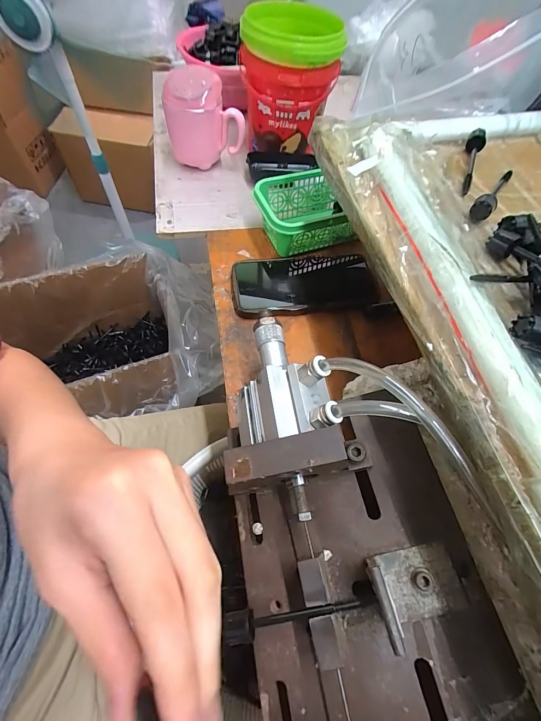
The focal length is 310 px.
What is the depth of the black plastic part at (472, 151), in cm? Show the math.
Edges: (485, 130), (461, 196)
True span ≈ 6.0 cm
Span in pixels = sqrt((485 - 461)^2 + (196 - 130)^2) = 70 px
Distance from the camera = focal length * true span / span in pixels = 310 * 6.0 / 70 = 26.6 cm
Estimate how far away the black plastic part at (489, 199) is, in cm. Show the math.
Edges: (512, 173), (468, 217)
True span ≈ 5.0 cm
Span in pixels = sqrt((512 - 468)^2 + (217 - 173)^2) = 62 px
Distance from the camera = focal length * true span / span in pixels = 310 * 5.0 / 62 = 25.0 cm
